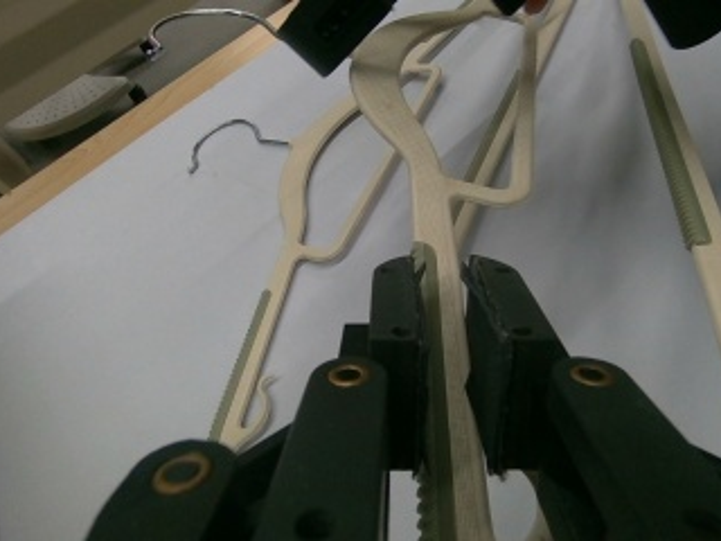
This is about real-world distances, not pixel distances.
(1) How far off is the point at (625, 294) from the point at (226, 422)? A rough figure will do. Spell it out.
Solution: One hundred seventy-two millimetres.
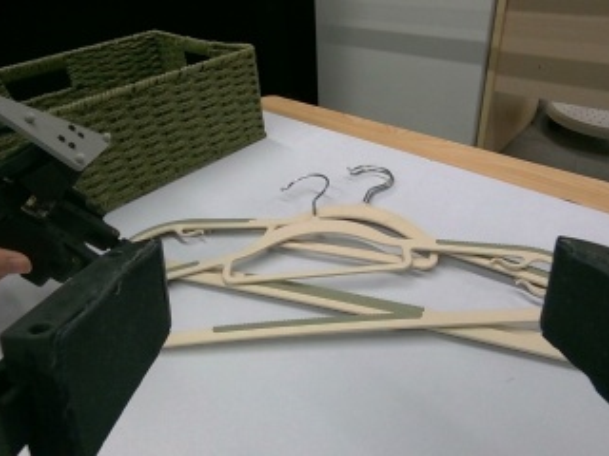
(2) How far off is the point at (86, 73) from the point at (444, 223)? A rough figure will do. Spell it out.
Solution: Five hundred fifty-nine millimetres.
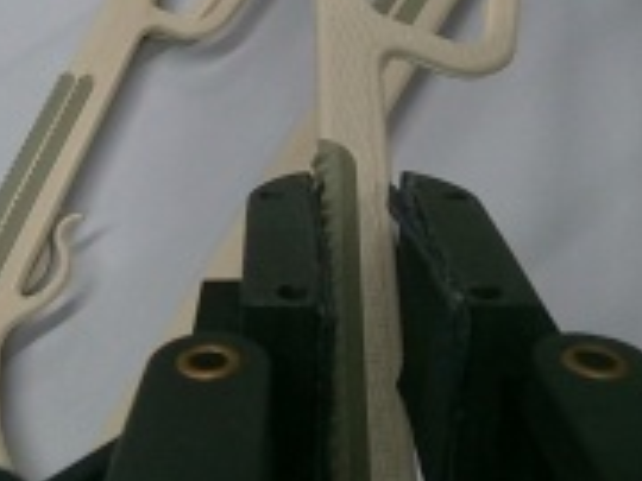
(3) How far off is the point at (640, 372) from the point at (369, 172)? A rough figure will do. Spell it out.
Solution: Forty millimetres.
